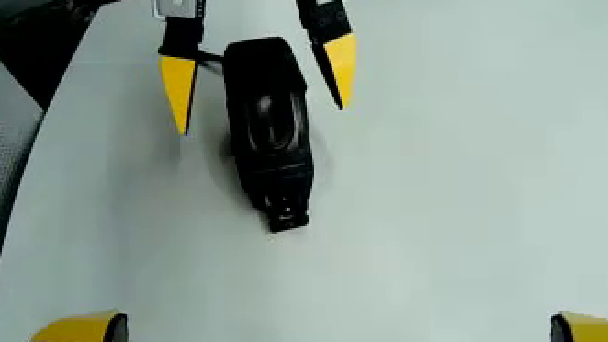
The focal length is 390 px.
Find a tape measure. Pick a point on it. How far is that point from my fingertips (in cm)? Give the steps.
Where the fingertips would meet: at (338, 315), depth ~ 12.5 cm
Tape measure: at (274, 127), depth ~ 21.2 cm
Ahead = object depth - fingertip depth = 21.2 - 12.5 = 8.7 cm
Right of the fingertips ~ -3.3 cm
Down from the fingertips ~ -6.7 cm
Distance = sqrt(ahead**2 + right**2 + down**2) = sqrt(8.7**2 + (-3.3)**2 + (-6.7)**2) = 11.5 cm
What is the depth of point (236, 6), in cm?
48.2
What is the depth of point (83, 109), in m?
0.32
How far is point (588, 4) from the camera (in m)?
0.60
